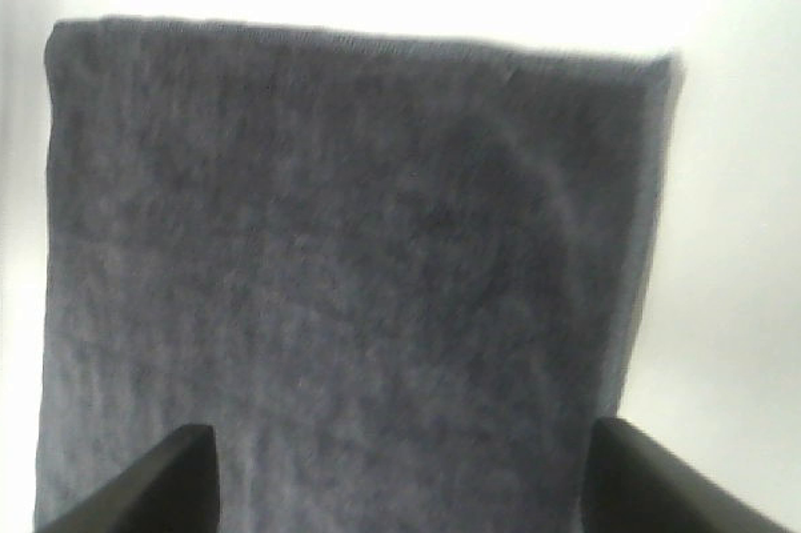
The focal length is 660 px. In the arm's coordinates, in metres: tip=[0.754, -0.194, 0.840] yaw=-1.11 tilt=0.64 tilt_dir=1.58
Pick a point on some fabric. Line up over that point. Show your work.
Fabric: pixel (353, 252)
Where the gripper would land: (573, 371)
Offset right in the image ~ -0.090 m
Offset up in the image ~ 0.035 m
Image right, in the arm's axes = (cos(yaw), sin(yaw)) = (cos(-1.11), sin(-1.11)) = (0.445, -0.896)
Image up, in the arm's axes = (-sin(yaw), cos(yaw)) = (0.896, 0.445)
Move = offset right * image right + offset up * image up = -0.090 * (0.445, -0.896) + 0.035 * (0.896, 0.445) = (-0.009, 0.096) m
Target = tip + move = (0.754, -0.194) + (-0.009, 0.096) = (0.745, -0.098) m
Distance to move = sqrt((-0.009)**2 + 0.096**2) = 0.096 m
Lined up before moving (within 0.02 m)? 0.096 >= 0.02, so no
